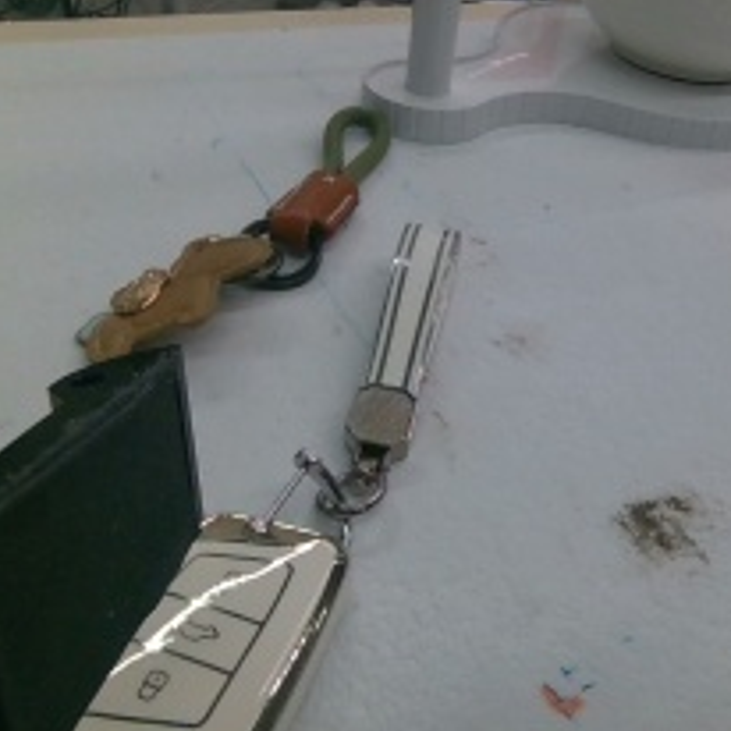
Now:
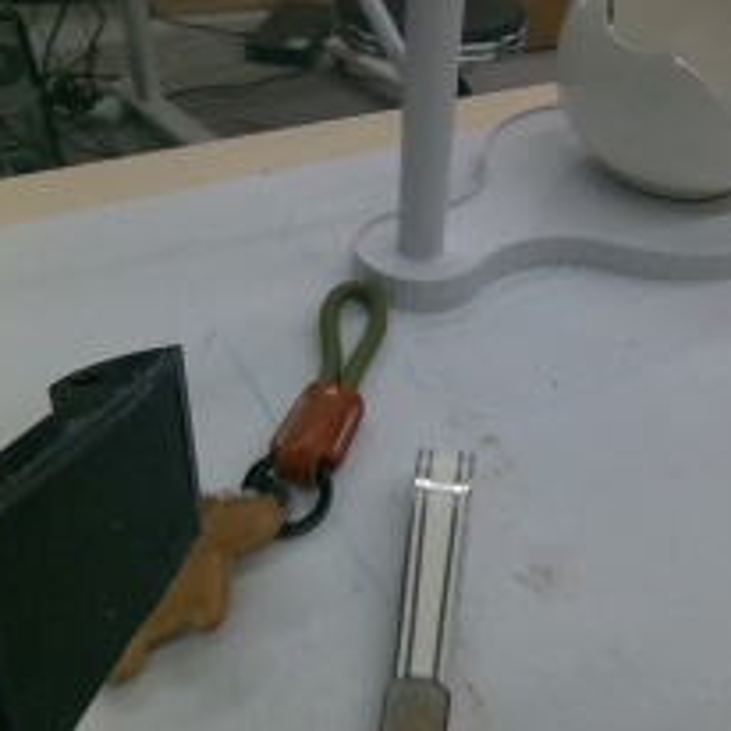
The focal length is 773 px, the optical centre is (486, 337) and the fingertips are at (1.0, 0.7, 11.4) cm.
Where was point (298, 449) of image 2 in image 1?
[293, 216]
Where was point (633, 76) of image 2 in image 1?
out of view
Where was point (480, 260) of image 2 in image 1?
[485, 101]
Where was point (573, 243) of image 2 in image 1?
[576, 100]
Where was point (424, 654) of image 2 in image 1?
[395, 370]
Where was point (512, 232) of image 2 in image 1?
[518, 84]
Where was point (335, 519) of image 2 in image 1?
[322, 281]
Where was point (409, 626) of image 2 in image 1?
[383, 350]
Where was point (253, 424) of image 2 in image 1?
[252, 203]
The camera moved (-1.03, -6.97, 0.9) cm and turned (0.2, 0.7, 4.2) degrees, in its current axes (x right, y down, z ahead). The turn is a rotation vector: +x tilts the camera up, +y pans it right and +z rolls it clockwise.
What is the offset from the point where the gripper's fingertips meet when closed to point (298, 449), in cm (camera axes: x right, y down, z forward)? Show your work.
In image 1: (293, 216)
Lens distortion: small
With the camera's turn undone = (293, 216) rotated by (-0.2, -0.7, -4.2) degrees = (275, 233)
Disparity in y = 233 - 449 = -216 px
Pixels from centre = 233 - 337 = -104 px
Depth = (focal length × move down - pixels from centre × move ahead) / disparity = (773 × (-6.97) - (-104) × 0.9) / (-216) = (-5387.81 - (-93.6)) / (-216) = -5294.21 / (-216) = 24.5 cm
Right of the camera = (x - centre x) × depth / focal length = (298 - 486) × 24.5 / 773 = -6.0 cm
Down from the camera = (y - centre y) × depth / focal length = (449 - 337) × 24.5 / 773 = 3.5 cm
From the fingertips = (right, down, depth) - fingertips = (-6.0, 3.5, 24.5) - (1.0, 0.7, 11.4) = (-7.0, 2.8, 13.1) cm
Between the fingers? no
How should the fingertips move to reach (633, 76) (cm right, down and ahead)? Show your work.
In image 1: out of view, so can't triangulate
Depth by eye ≈ 33.8 cm
Right of the camera = (x - centre x) × depth / focal length = (633 - 486) × 33.8 / 773 = 6.4 cm
Down from the camera = (y - centre y) × depth / focal length = (76 - 337) × 33.8 / 773 = -11.4 cm
From the fingertips = (right, down, depth) - fingertips = (6.4, -11.4, 33.8) - (1.0, 0.7, 11.4) = (5.4, -12.1, 22.4) cm
Between the fingers? no
